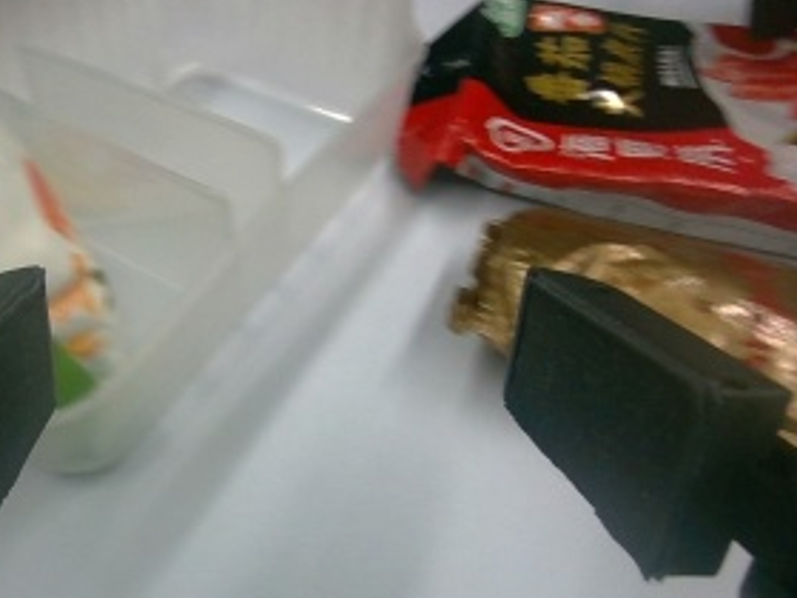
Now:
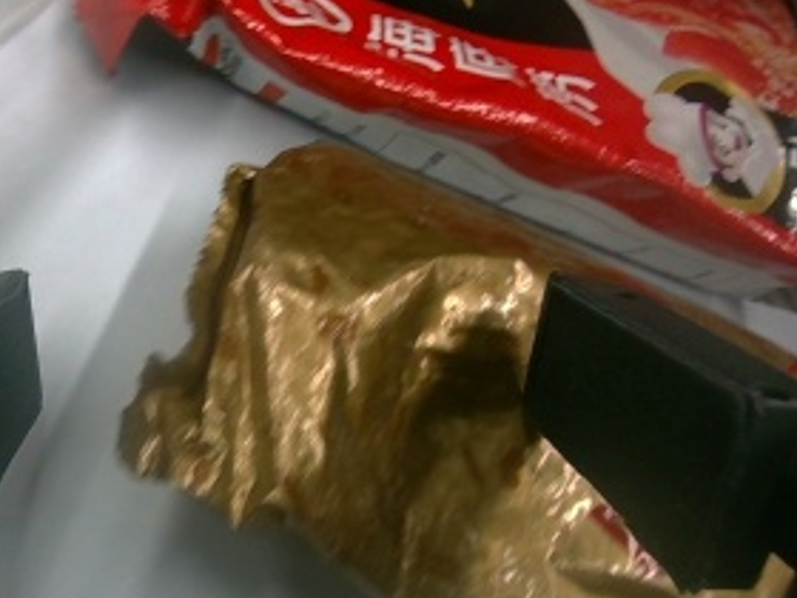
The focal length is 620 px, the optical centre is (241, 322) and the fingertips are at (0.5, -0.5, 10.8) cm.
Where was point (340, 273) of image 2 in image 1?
[544, 256]
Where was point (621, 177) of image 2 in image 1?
[751, 201]
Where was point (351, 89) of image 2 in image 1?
[552, 179]
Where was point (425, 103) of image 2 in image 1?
[600, 179]
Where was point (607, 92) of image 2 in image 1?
[739, 151]
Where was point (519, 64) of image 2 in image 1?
[669, 145]
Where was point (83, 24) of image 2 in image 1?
[400, 168]
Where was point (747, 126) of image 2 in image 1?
out of view
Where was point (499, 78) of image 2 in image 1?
[654, 156]
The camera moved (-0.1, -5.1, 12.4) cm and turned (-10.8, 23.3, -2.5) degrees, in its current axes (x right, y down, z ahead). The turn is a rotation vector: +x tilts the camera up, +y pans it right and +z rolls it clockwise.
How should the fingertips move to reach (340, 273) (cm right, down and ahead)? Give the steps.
Match in image 1: (544, 256)
Lens distortion: small
Corrected for the turn = (544, 256) rotated by (10.8, -23.3, 2.5) degrees = (280, 153)
Disparity in y = 153 - 273 = -120 px
Pixels from centre = 153 - 322 = -169 px
Depth = (focal length * move down - pixels from centre * move ahead) / disparity = (620 * (-5.1) - (-169) * 12.4) / (-120) = (-3162 - (-2095.6)) / (-120) = -1066.4 / (-120) = 8.9 cm
Right of the camera = (x - centre x) * depth / focal length = (340 - 241) * 8.9 / 620 = 1.4 cm
Down from the camera = (y - centre y) * depth / focal length = (273 - 322) * 8.9 / 620 = -0.7 cm
Offset = (right, down, depth) - fingertips = (1.4, -0.7, 8.9) - (0.5, -0.5, 10.8) = (0.9, -0.2, -1.9) cm
Between the fingers? yes
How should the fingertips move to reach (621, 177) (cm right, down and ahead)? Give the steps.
Match in image 1: (751, 201)
Lens distortion: small
Corrected for the turn = (751, 201) rotated by (10.8, -23.3, 2.5) degrees = (439, 125)
Disparity in x = 439 - 621 = -182 px
Pixels from centre = 439 - 241 = 198 px
Depth = (focal length * move right - pixels from centre * move ahead) / disparity = (620 * (-0.1) - 198 * 12.4) / (-182) = (-62 - 2455.2) / (-182) = -2517.2 / (-182) = 13.8 cm
Right of the camera = (x - centre x) * depth / focal length = (621 - 241) * 13.8 / 620 = 8.5 cm
Down from the camera = (y - centre y) * depth / focal length = (177 - 322) * 13.8 / 620 = -3.2 cm
Offset = (right, down, depth) - fingertips = (8.5, -3.2, 13.8) - (0.5, -0.5, 10.8) = (8.0, -2.7, 3.0) cm
Between the fingers? no
